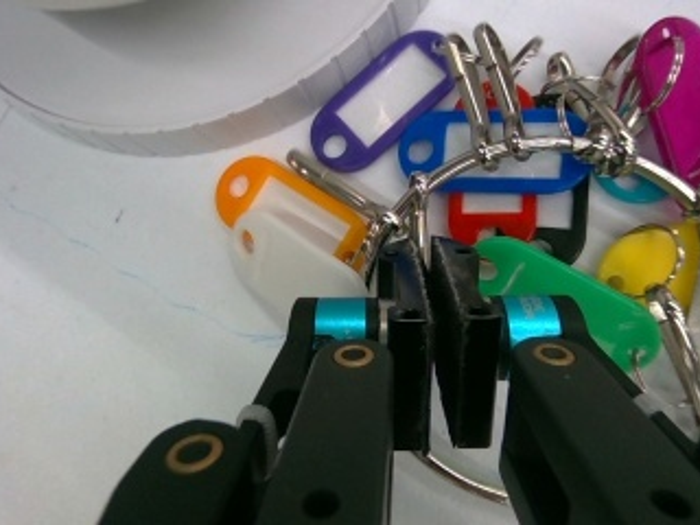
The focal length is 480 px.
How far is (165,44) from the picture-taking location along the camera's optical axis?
13.3 centimetres

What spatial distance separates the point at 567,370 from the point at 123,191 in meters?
0.131

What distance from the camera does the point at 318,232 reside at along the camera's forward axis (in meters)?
0.129

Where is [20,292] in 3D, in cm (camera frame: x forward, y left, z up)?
(14.5, 9.7, -0.9)

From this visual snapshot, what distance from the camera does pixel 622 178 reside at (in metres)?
0.113

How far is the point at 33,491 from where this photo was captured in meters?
0.135

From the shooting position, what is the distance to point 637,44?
110 millimetres

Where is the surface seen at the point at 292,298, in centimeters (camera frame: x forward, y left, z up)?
(12.8, 1.5, -1.0)

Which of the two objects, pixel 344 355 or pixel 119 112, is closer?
pixel 344 355

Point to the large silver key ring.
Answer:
[480,484]

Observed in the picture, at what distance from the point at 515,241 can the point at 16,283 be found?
143 millimetres

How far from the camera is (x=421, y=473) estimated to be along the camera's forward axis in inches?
4.59

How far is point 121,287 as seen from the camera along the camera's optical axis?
0.139 meters

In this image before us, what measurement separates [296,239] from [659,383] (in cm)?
9.7

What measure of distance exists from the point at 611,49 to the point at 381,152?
6.8cm

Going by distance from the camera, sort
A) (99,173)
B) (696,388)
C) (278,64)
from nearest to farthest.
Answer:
(696,388)
(278,64)
(99,173)

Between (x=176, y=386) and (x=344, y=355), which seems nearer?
(x=344, y=355)

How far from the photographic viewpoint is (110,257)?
0.142 metres
